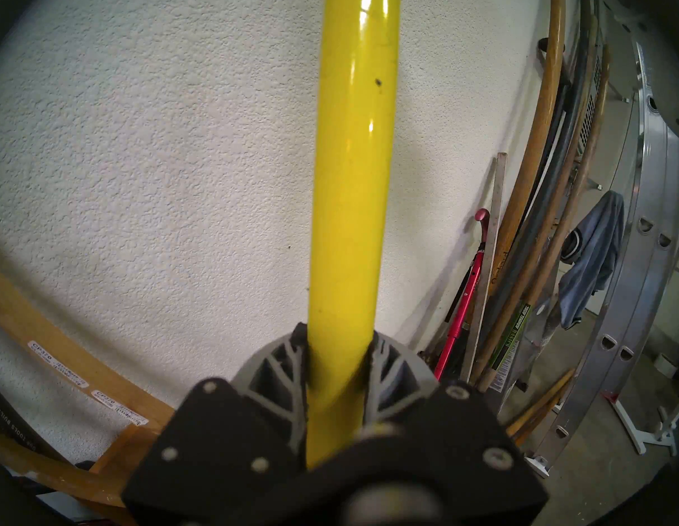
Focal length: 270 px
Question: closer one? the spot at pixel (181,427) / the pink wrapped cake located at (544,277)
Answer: No pink wrapped cake visible

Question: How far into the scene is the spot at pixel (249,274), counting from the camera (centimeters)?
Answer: 29.6 cm

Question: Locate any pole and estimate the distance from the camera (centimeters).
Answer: (350,180), 9.6 cm

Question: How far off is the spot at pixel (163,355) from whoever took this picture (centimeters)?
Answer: 27.0 cm

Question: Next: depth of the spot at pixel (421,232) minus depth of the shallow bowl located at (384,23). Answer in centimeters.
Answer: No shallow bowl in this image

